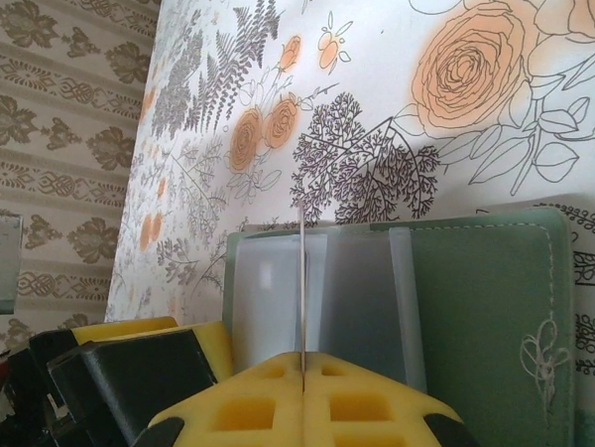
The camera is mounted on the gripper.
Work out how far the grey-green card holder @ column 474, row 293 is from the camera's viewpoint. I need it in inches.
3.7 in
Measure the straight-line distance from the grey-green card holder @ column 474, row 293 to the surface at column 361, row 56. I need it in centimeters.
10.7 cm
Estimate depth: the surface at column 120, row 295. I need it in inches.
17.7 in
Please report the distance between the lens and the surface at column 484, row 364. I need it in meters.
0.092 m
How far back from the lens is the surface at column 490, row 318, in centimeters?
9.1 cm
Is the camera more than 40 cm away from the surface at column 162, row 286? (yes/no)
no
